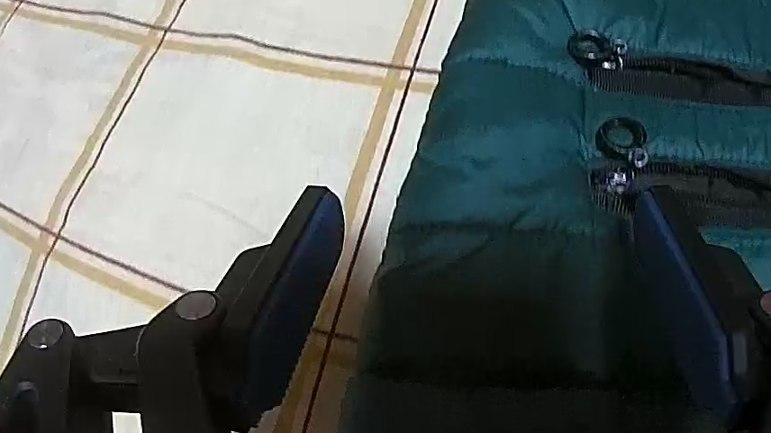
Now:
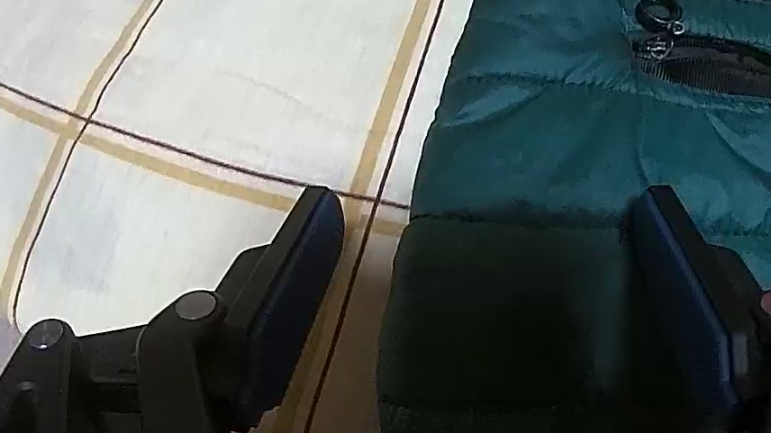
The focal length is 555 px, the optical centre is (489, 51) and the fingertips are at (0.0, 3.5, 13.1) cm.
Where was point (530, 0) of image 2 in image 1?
[477, 136]
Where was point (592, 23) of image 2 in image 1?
[545, 160]
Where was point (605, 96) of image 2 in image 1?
[557, 239]
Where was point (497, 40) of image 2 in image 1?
[442, 184]
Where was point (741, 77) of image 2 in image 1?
[709, 210]
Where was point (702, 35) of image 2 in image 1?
[669, 160]
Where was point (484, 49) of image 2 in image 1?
[428, 192]
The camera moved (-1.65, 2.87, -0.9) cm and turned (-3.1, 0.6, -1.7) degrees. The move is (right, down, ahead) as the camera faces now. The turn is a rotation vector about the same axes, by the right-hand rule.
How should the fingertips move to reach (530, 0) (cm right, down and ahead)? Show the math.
Match in image 1: (477, 136)
Lens distortion: small
Without the rotation = (477, 136) rotated by (3.1, -0.6, 1.7) degrees = (469, 105)
Parallax in y = 105 - 0 = 105 px
Pixels from centre = 105 - 51 = 54 px
Depth = (focal length * move down - pixels from centre * move ahead) / parallax = (555 * 2.87 - 54 * (-0.9)) / 105 = (1592.85 - (-48.6)) / 105 = 1641.45 / 105 = 15.6 cm
Right of the camera = (x - centre x) * depth / focal length = (530 - 489) * 15.6 / 555 = 1.2 cm
Down from the camera = (y - centre y) * depth / focal length = (0 - 51) * 15.6 / 555 = -1.4 cm
Offset = (right, down, depth) - fingertips = (1.2, -1.4, 15.6) - (0.0, 3.5, 13.1) = (1.2, -4.9, 2.5) cm
Would closing now pinch that exact spot? no
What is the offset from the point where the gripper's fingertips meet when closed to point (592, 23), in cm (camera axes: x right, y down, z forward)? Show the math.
Match in image 1: (545, 160)
Lens distortion: small
Without the rotation = (545, 160) rotated by (3.1, -0.6, 1.7) degrees = (536, 131)
Parallax in y = 131 - 23 = 108 px
Pixels from centre = 131 - 51 = 80 px
Depth = (focal length * move down - pixels from centre * move ahead) / parallax = (555 * 2.87 - 80 * (-0.9)) / 108 = (1592.85 - (-72)) / 108 = 1664.85 / 108 = 15.4 cm
Right of the camera = (x - centre x) * depth / focal length = (592 - 489) * 15.4 / 555 = 2.9 cm
Down from the camera = (y - centre y) * depth / focal length = (23 - 51) * 15.4 / 555 = -0.8 cm
Offset = (right, down, depth) - fingertips = (2.9, -0.8, 15.4) - (0.0, 3.5, 13.1) = (2.9, -4.3, 2.3) cm
Would closing now pinch that exact spot? no
